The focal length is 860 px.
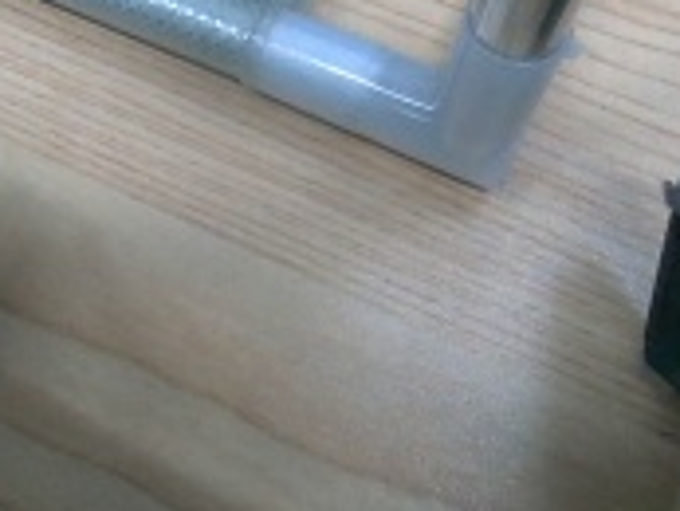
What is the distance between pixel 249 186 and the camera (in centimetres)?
11.1

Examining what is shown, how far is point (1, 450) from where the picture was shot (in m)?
0.095

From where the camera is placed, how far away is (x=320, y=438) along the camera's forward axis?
100mm

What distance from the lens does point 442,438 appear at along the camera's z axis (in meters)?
0.102

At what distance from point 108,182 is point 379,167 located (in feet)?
0.117

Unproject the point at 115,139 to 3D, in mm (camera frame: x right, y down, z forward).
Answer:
(-30, -15, 111)

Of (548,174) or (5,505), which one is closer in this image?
(5,505)

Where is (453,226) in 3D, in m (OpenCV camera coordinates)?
(0.014, -0.004, 0.112)

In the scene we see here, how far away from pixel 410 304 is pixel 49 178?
0.161 ft

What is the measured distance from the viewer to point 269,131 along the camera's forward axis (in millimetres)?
114

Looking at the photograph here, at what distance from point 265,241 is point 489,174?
29mm

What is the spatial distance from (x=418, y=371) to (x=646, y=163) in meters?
0.043

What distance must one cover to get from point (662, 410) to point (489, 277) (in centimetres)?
2.4

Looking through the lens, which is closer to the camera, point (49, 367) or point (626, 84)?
point (49, 367)

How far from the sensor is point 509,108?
97 mm

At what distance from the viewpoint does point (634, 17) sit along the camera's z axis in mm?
128

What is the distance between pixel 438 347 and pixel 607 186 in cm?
3.3

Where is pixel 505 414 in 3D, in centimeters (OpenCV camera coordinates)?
(1.9, 1.8, 10.4)

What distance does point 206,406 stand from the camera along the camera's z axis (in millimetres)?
100

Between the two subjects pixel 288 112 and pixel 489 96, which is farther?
pixel 288 112

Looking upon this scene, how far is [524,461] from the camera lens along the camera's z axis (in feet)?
0.335
